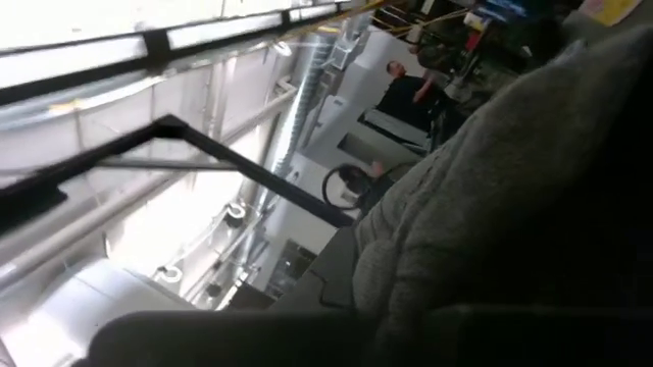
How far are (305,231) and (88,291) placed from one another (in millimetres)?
2787

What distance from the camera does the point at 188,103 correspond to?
3088 mm

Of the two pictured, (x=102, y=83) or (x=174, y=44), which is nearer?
(x=102, y=83)

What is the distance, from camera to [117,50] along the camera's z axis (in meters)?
1.209

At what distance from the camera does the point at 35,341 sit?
229.6cm

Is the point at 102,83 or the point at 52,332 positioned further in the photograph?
the point at 52,332

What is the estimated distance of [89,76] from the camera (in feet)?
3.682

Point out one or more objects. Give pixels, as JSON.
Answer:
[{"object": "hat", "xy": [510, 194]}]

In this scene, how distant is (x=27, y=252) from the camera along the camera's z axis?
2.149m

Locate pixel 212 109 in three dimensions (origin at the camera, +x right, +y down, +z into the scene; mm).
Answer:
(-1090, -755, 3259)

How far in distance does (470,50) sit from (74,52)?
348.7cm

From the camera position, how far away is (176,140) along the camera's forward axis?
2.722ft

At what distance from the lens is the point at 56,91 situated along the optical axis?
1.028 meters

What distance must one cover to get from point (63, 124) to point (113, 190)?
77.4 centimetres

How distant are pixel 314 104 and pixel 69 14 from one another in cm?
372.5

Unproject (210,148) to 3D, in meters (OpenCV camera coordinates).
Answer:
(-0.283, -0.095, 0.831)

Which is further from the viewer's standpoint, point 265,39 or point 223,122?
point 223,122

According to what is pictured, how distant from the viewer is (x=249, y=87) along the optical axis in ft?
12.727
